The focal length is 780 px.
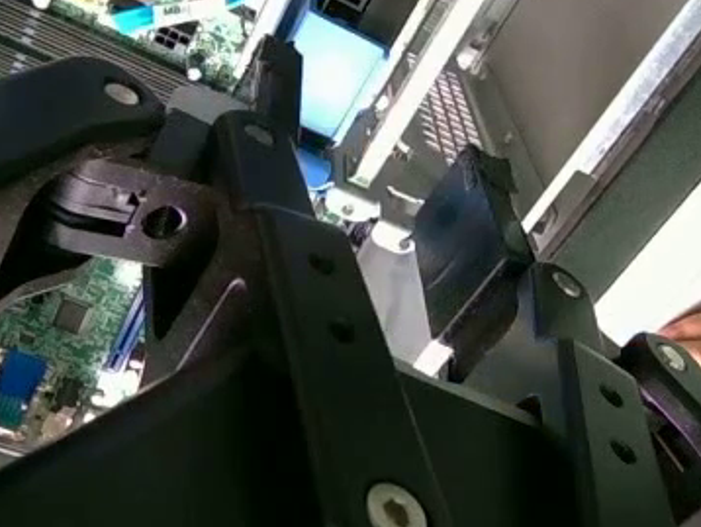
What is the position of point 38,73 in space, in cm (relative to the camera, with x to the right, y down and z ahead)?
(-4.0, -2.4, 9.6)

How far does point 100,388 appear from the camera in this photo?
0.431 meters

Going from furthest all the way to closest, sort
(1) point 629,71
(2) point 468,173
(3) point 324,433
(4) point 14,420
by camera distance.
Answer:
(4) point 14,420 > (1) point 629,71 > (2) point 468,173 > (3) point 324,433

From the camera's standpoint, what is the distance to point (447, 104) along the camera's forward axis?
288mm

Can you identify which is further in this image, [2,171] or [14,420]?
[14,420]

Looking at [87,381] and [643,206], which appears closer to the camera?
[643,206]

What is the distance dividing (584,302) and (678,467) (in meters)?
0.027

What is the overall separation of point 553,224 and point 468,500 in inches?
4.71

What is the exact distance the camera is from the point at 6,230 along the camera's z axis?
8.5 centimetres

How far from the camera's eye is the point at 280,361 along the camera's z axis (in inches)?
3.07

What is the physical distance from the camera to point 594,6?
250 millimetres

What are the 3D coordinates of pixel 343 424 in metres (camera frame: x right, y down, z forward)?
(-0.001, 0.014, 0.071)

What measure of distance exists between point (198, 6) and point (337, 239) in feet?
0.613

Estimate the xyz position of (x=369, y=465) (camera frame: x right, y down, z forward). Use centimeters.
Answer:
(0.2, 1.7, 6.9)

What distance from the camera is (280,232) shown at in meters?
0.090

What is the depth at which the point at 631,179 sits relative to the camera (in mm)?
176

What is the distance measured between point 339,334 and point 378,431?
0.014 m

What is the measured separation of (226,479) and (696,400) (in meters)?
0.073

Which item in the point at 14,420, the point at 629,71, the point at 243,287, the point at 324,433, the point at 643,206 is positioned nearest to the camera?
the point at 324,433

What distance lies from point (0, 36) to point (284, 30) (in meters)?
0.182

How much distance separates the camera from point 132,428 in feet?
0.227

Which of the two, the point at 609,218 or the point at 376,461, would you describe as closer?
the point at 376,461

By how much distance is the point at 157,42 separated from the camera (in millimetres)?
308
